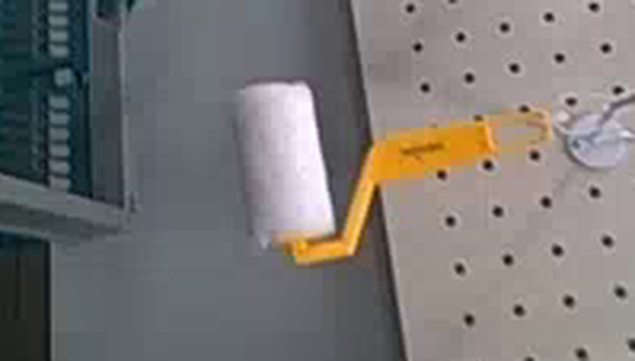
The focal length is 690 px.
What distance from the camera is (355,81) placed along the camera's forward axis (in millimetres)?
486

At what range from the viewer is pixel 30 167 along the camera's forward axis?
37.3 cm

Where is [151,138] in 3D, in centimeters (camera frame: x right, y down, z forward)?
(-12.3, -3.2, 53.2)

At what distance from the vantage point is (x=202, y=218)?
0.507 metres

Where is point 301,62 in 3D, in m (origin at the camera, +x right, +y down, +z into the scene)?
(-0.011, -0.087, 0.504)

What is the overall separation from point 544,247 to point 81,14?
0.292 meters

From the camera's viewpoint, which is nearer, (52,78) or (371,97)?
(52,78)

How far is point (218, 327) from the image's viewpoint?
489 millimetres

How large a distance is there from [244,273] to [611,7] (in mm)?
301

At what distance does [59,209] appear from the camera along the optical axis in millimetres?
296

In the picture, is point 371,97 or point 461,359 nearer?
point 461,359

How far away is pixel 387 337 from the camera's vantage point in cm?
44.8

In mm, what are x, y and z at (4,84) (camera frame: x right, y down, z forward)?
(-168, -53, 387)

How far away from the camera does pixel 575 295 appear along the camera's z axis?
390 millimetres

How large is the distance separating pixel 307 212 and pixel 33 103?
16.2 cm

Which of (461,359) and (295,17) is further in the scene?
(295,17)

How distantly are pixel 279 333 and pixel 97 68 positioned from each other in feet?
0.691

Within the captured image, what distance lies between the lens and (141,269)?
1.688 feet

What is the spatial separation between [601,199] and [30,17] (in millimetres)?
342

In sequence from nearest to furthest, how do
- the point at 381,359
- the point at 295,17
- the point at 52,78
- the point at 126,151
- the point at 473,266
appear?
the point at 126,151 < the point at 52,78 < the point at 473,266 < the point at 381,359 < the point at 295,17

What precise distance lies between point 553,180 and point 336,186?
0.146m

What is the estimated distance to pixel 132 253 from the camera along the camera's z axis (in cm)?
52.0

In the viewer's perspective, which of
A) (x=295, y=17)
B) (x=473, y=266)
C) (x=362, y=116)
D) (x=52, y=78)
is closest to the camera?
(x=52, y=78)
